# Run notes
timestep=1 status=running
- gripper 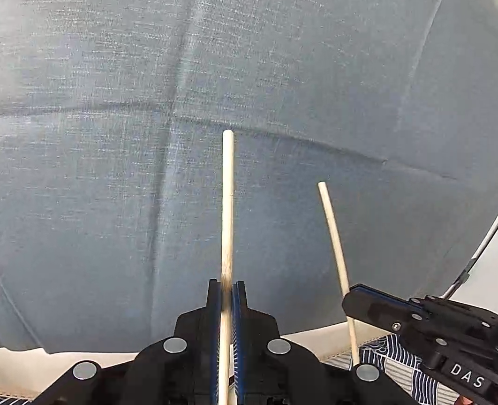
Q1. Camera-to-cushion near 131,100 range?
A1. About 15.6 centimetres.

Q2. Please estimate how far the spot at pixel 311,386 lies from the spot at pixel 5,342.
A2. About 38.4 centimetres.

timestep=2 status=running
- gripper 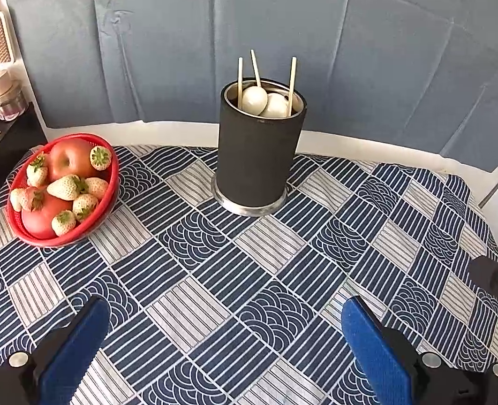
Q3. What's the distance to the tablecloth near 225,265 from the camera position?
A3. About 36.3 centimetres.

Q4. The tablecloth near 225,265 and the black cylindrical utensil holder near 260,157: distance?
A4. About 14.2 centimetres.

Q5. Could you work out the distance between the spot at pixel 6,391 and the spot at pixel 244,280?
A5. About 31.8 centimetres.

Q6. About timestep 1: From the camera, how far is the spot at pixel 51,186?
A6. About 16.3 centimetres.

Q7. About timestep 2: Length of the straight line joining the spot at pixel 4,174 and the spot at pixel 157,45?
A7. About 36.6 centimetres.

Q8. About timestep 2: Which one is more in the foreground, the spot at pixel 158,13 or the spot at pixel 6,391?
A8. The spot at pixel 6,391.

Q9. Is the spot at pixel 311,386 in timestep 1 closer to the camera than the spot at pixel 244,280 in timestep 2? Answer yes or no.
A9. Yes.

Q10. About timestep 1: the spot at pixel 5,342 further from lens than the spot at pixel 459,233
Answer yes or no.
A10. No.

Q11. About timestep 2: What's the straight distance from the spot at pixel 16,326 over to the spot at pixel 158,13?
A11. About 49.4 centimetres.

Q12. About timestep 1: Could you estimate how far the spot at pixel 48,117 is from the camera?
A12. About 14.0 centimetres.

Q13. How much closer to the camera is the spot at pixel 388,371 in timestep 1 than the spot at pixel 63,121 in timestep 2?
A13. 10.0 centimetres.

